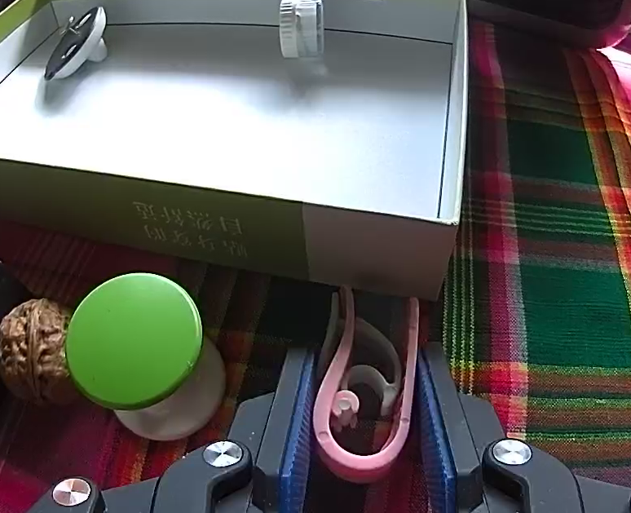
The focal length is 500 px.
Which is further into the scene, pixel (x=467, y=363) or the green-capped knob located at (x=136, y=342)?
pixel (x=467, y=363)
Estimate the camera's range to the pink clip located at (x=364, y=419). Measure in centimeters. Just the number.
12.1
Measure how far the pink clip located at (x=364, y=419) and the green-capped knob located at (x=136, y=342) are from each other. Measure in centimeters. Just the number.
5.8
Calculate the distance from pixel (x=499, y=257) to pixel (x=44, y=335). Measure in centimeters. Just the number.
13.4
